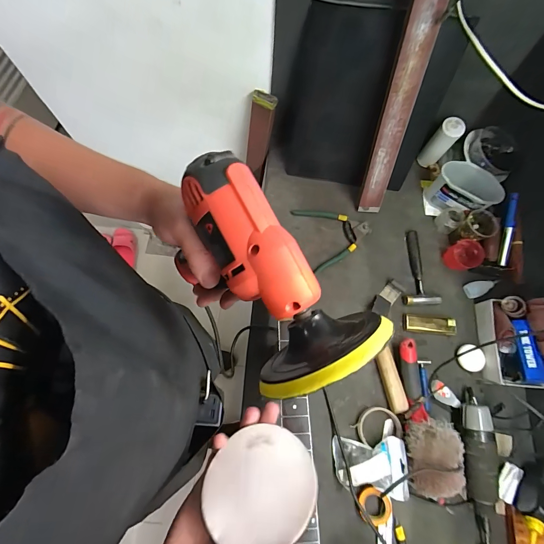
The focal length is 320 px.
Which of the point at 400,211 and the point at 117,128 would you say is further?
the point at 117,128

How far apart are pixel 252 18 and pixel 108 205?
50.7cm

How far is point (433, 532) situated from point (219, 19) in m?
1.06

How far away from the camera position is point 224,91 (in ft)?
2.42

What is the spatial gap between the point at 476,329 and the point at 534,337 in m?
0.10

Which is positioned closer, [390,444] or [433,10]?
[433,10]

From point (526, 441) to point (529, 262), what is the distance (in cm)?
37.9

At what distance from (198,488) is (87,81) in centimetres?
90.0

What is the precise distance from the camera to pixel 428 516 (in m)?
0.59

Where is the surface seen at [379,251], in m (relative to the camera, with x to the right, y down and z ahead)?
(0.255, -0.048, 0.748)

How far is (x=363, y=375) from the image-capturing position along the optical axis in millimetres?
654

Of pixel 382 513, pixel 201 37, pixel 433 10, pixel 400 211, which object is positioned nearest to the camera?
pixel 433 10

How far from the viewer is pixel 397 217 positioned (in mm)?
771

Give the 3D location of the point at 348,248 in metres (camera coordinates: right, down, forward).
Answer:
(0.180, -0.056, 0.743)

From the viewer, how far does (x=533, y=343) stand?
0.59 metres

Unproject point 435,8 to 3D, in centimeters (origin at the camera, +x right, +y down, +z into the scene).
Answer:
(24.3, -39.3, 47.1)

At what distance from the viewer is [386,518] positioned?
1.879 ft

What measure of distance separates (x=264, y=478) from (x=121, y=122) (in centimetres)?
90.1

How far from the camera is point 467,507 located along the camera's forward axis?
0.60m

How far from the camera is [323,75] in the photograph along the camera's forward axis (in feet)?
2.14

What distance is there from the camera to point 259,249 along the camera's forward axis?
250 mm

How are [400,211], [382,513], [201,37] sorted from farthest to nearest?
[400,211]
[201,37]
[382,513]

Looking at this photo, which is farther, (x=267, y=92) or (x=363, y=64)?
(x=267, y=92)
